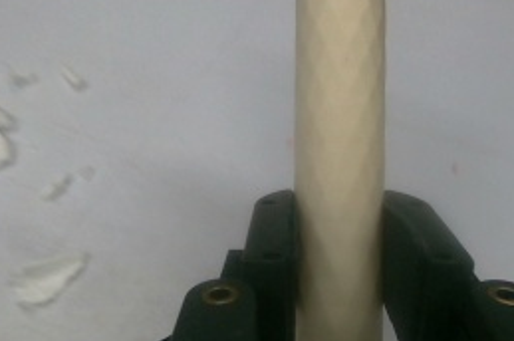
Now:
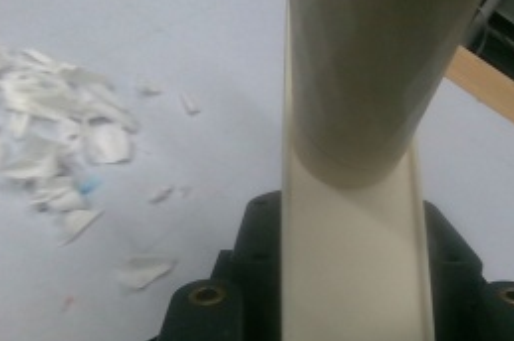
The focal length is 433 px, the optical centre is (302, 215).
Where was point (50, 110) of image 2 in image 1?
out of view
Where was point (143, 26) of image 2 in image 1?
[4, 14]
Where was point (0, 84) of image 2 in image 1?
out of view
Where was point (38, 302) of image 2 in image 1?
out of view
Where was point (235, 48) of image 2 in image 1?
[117, 5]
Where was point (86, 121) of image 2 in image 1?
out of view
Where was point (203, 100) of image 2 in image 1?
[89, 69]
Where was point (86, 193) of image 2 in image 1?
out of view
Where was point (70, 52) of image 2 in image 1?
out of view
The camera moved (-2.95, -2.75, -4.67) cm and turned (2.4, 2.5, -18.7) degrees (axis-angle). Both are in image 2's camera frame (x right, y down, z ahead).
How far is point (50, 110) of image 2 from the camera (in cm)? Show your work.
In image 1: out of view, so can't triangulate
Depth ≈ 23.3 cm
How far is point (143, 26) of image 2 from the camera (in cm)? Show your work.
In image 1: (4, 14)
Lens distortion: small
Corrected for the turn = (4, 14) rotated by (-2.4, -2.5, 18.7) degrees = (62, -57)
Parallax in y = -57 − 26 = -83 px
Pixels from centre = -57 − 215 = -272 px
Depth = (focal length × move down − pixels from centre × move ahead) ÷ parallax = (433 × (-2.75) − (-272) × (-4.67)) ÷ (-83) = (-1190.75 − 1270.24) ÷ (-83) = -2460.99 ÷ (-83) = 29.7 cm
